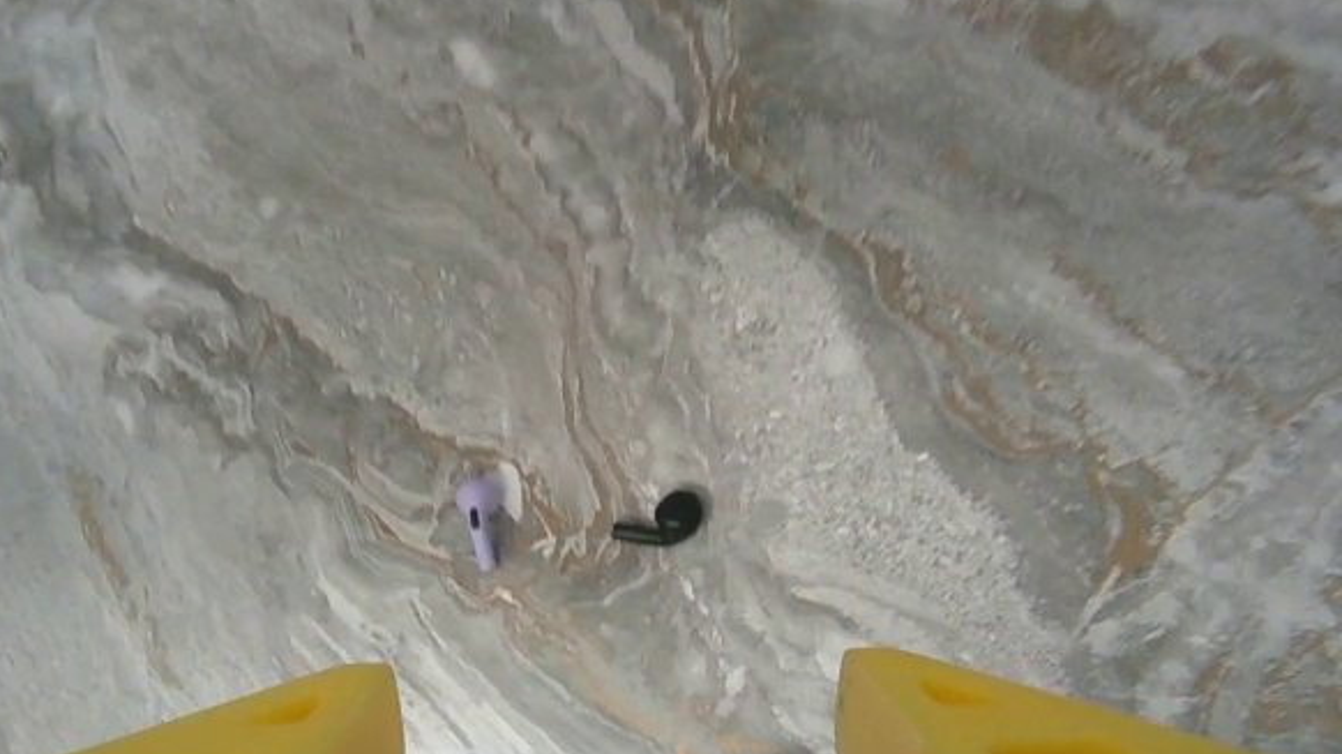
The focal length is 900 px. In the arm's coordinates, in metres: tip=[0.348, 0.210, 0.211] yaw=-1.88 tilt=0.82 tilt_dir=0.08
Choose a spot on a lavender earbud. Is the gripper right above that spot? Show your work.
Lavender earbud: at (478, 515)
Spot straight below the gripper: (867, 654)
Error right in the picture: about -0.127 m
Error up in the picture: about 0.048 m
Picture right, in the arm's axes = (cos(yaw), sin(yaw)) = (cos(-1.88), sin(-1.88)) = (-0.304, -0.953)
Picture up, in the arm's axes = (-sin(yaw), cos(yaw)) = (0.953, -0.304)
Move = error right * picture right + error up * picture up = -0.127 * (-0.304, -0.953) + 0.048 * (0.953, -0.304) = (0.084, 0.106) m
Target = tip + move = (0.348, 0.210) + (0.084, 0.106) = (0.432, 0.316) m
Length of the move = sqrt(0.084^2 + 0.106^2) = 0.135 m
Lined up (within 0.02 m)? 0.135 >= 0.02, so no
